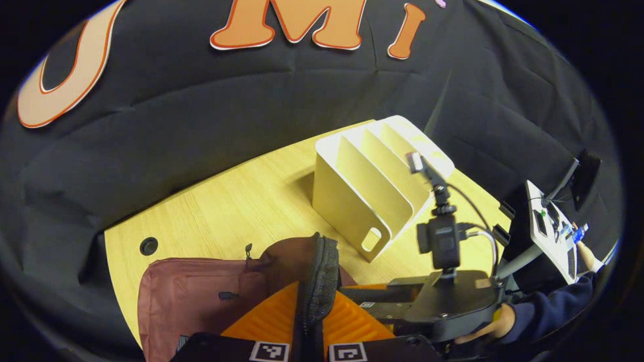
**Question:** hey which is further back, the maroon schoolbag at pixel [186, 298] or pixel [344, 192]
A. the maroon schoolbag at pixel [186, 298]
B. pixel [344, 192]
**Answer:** B.

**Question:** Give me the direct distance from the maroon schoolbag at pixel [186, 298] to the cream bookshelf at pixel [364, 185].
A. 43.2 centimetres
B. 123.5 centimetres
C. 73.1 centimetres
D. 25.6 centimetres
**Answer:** A.

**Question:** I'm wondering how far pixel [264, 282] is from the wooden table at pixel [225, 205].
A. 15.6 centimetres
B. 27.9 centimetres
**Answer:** B.

